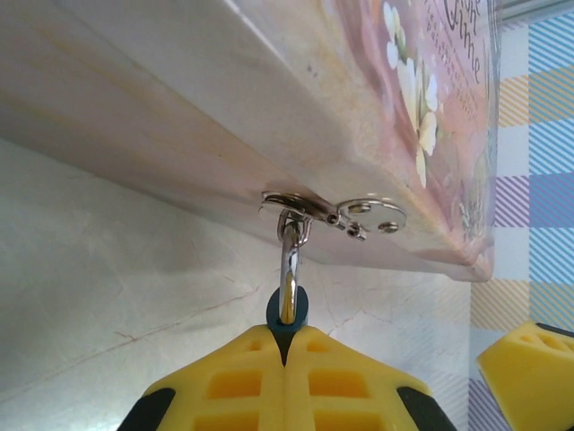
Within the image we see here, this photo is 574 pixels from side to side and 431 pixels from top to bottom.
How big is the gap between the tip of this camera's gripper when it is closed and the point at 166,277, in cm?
5.4

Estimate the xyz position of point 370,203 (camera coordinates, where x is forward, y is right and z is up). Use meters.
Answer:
(0.067, 0.017, 0.003)

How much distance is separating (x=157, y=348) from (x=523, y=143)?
0.68 meters

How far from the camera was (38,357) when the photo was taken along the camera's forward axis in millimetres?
93

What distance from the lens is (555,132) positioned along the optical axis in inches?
22.43

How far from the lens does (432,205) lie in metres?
0.08

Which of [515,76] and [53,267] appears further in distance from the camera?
[515,76]

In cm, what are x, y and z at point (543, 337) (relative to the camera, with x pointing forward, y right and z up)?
(15.2, 11.5, -5.3)

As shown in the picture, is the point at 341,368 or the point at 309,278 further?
the point at 309,278

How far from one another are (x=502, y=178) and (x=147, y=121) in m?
0.69

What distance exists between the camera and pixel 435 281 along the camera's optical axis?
15.54 inches

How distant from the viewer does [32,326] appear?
3.61 inches

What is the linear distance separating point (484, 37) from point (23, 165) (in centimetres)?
16.1

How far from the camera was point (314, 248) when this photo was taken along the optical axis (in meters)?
0.15

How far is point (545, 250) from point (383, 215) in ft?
2.09

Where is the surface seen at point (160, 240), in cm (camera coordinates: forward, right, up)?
(12.2, -4.2, -0.8)

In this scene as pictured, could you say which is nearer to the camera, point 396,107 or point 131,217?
point 396,107

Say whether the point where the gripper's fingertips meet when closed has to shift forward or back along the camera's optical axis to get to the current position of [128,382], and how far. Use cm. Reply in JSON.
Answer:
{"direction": "forward", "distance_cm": 2.0}

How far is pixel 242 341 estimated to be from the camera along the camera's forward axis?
0.268 feet

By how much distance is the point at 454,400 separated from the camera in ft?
1.53

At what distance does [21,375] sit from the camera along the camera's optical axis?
0.295 ft

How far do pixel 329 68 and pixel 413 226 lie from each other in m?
0.05

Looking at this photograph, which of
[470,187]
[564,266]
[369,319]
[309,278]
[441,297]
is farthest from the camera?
[564,266]

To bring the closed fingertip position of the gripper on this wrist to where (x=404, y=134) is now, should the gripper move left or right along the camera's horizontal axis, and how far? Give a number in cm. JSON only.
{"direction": "right", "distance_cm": 2.1}

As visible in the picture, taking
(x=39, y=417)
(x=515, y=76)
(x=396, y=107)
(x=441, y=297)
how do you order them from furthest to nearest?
(x=515, y=76), (x=441, y=297), (x=39, y=417), (x=396, y=107)

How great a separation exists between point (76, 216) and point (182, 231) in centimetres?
3.7

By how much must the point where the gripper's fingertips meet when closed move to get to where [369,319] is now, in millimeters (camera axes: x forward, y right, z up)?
(162, 62, -39)
